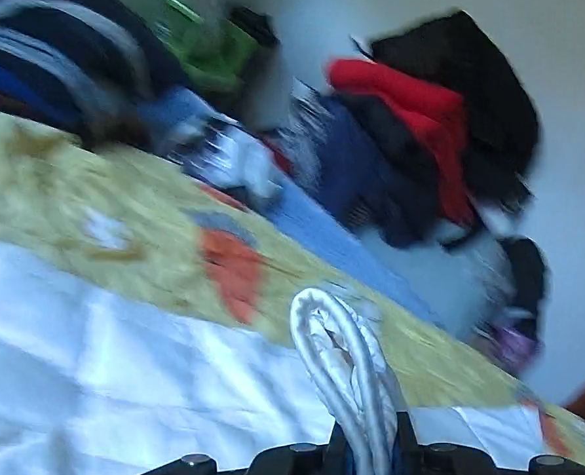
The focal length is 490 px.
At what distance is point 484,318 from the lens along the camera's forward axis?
5.334 ft

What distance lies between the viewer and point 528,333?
5.634ft

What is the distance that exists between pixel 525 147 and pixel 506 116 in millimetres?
170

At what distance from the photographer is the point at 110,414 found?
28.1 cm

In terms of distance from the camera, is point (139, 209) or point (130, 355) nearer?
point (130, 355)

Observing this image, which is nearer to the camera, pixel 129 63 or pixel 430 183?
pixel 129 63

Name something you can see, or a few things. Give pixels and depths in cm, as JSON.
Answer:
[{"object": "yellow patterned bedspread", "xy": [18, 166], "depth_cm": 42.0}, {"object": "green basket", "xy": [202, 41], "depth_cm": 190.9}, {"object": "white garment", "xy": [18, 342], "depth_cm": 27.0}]

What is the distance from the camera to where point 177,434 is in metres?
0.298

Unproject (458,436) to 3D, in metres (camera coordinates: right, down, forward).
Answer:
(0.189, 0.229, 0.513)

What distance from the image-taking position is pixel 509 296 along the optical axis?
5.360ft

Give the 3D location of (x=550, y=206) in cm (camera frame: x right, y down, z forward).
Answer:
(108.2, -15.8, 188.6)

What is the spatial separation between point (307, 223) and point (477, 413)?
0.404m

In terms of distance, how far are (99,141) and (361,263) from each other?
0.431m

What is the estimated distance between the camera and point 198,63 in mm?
1972

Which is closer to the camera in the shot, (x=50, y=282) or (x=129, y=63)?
(x=50, y=282)

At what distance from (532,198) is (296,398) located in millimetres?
1877

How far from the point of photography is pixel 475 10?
1.969 metres

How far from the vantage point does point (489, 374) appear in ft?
2.350
